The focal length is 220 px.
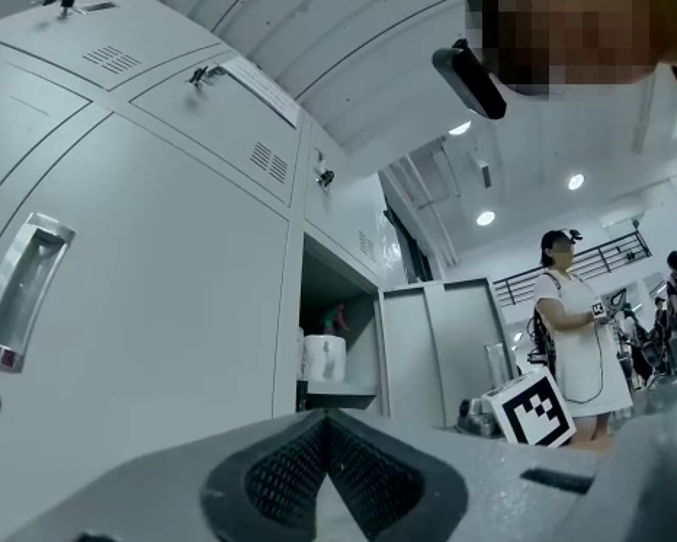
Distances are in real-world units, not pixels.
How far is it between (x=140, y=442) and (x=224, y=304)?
0.135 m

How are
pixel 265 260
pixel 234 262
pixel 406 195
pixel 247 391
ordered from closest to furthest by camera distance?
1. pixel 247 391
2. pixel 234 262
3. pixel 265 260
4. pixel 406 195

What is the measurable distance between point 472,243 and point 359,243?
18.630 ft

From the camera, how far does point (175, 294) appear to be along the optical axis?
15.5 centimetres

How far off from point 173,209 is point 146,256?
5.9 cm

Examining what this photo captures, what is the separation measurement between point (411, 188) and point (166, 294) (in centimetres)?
467.8

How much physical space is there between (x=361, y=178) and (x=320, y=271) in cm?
46.6

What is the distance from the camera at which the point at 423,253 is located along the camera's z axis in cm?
515.3

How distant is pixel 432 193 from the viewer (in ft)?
14.481

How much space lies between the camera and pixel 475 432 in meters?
0.148

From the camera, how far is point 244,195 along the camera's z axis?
0.268 m

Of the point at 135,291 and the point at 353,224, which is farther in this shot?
the point at 353,224

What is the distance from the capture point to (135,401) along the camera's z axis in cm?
9.8

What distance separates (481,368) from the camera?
0.369 meters

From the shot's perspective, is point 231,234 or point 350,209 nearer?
point 231,234

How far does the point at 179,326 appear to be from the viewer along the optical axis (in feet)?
0.485

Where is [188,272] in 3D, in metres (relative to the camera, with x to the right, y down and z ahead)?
(-0.134, -0.002, 0.172)

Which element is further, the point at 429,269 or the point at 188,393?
the point at 429,269

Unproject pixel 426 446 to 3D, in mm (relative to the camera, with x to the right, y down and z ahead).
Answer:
(32, 59, 59)

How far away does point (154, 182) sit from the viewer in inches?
6.73

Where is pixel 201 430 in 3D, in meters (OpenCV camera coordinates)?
(-0.107, 0.123, 0.124)

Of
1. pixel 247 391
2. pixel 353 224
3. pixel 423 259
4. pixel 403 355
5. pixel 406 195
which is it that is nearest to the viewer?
pixel 247 391

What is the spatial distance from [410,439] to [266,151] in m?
0.416
